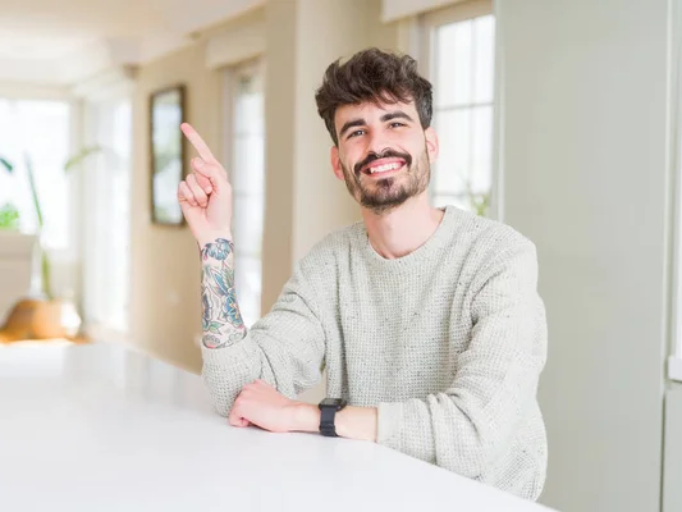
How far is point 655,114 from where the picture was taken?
2.36 m

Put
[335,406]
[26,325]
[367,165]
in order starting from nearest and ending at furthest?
[335,406] → [367,165] → [26,325]

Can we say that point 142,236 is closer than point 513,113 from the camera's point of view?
No

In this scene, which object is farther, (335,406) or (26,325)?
(26,325)

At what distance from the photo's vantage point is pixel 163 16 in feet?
21.0

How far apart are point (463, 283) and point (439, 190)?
228 cm

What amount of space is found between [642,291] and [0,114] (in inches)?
320

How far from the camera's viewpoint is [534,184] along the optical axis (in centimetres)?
278

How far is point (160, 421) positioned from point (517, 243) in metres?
0.70

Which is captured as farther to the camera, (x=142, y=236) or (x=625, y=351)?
(x=142, y=236)

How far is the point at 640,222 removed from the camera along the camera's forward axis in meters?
2.41

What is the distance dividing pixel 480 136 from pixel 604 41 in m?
1.15

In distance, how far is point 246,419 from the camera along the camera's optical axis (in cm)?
148

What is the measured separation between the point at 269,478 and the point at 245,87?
4.99 m

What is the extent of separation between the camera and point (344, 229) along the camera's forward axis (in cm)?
193

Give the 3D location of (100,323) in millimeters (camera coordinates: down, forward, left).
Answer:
(645, 8795, 2309)

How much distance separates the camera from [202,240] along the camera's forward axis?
5.41 ft

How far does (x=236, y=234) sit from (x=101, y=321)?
338 cm

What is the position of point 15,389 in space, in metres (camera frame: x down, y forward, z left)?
(0.26, 1.77, 0.63)

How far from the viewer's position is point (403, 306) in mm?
1756

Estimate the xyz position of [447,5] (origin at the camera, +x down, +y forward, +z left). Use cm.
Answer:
(-103, 376, -44)

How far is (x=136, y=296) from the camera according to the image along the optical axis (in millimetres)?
7675

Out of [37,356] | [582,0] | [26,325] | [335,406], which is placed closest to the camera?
[335,406]
